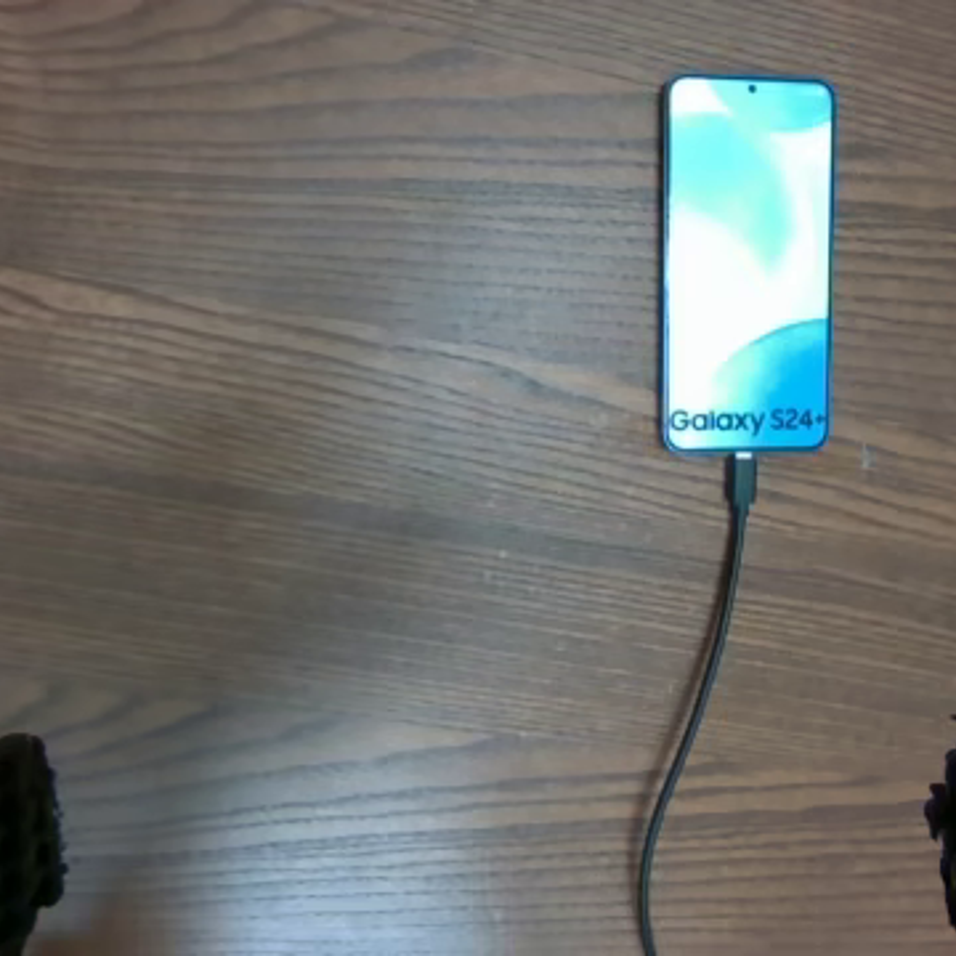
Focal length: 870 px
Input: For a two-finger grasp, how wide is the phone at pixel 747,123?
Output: Approx. 7.4 cm
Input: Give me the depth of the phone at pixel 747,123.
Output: Approx. 36.0 cm
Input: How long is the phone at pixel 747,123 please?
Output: Approx. 15.6 cm
